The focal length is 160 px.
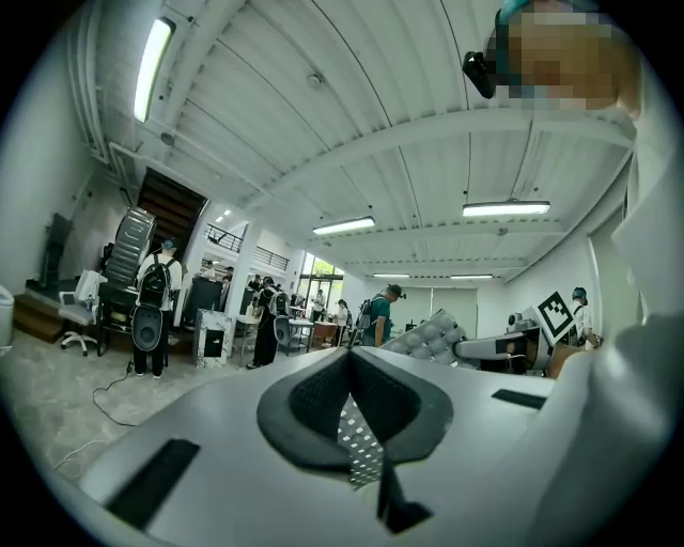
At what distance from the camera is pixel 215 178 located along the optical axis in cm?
208.1

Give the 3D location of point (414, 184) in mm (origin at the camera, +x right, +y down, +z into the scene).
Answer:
(959, -1141, 1928)

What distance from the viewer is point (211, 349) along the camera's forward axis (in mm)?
1814

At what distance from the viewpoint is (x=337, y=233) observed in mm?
3697

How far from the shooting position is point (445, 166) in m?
1.53

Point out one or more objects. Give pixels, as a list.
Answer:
- mat (360, 448)

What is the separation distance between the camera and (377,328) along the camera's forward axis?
202.0 cm

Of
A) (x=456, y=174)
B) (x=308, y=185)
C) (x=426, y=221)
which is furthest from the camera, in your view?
(x=426, y=221)

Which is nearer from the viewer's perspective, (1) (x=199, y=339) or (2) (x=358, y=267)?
(1) (x=199, y=339)

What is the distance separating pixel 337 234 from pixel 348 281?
5.691 feet

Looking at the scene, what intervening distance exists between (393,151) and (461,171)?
0.88 meters

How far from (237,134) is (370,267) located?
14.884ft

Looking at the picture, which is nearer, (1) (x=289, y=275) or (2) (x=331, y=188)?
(2) (x=331, y=188)

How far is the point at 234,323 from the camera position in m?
2.49

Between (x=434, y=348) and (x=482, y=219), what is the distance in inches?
125.91

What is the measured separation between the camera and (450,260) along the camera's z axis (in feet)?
13.39

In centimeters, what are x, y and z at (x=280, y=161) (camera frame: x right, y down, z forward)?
(-82.9, -142.7, 184.1)

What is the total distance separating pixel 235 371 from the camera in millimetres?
1921
